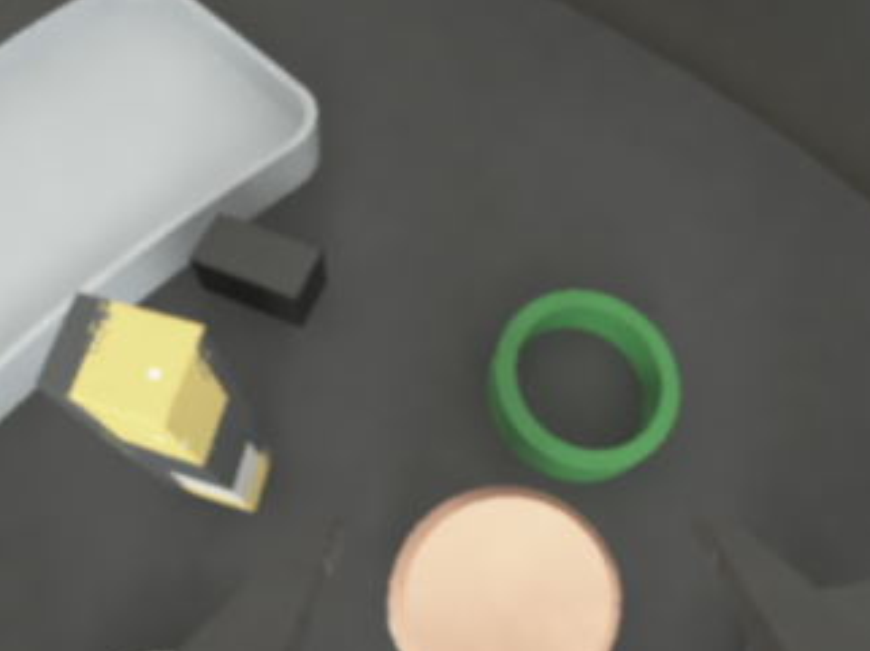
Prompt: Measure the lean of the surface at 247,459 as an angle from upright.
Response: 0°.

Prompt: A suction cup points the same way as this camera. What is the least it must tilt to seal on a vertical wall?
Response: 63°.

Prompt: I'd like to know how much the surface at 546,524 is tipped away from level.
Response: 1°.

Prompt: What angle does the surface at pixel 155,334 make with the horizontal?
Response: 0°.

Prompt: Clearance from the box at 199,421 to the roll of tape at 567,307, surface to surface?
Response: 11 cm.

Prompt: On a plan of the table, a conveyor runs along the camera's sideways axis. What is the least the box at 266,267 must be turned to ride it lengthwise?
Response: 21°.

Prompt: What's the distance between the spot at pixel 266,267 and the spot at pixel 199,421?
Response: 13 cm.

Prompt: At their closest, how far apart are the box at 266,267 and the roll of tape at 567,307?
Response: 10 cm.

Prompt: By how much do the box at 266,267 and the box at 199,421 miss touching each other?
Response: 6 cm.

